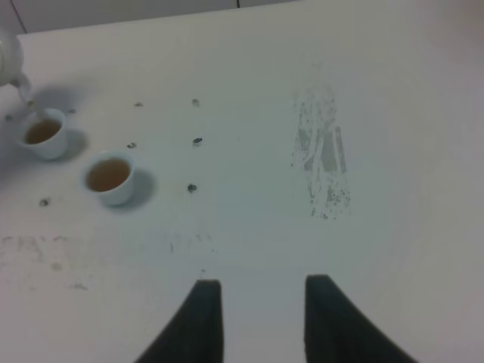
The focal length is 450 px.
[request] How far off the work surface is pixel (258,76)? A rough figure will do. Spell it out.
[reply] Zero centimetres.
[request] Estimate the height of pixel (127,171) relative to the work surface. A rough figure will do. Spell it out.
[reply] Four centimetres.
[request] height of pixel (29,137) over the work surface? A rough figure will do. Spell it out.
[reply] Four centimetres.
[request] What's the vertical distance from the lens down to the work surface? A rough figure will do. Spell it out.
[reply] Thirty-six centimetres.
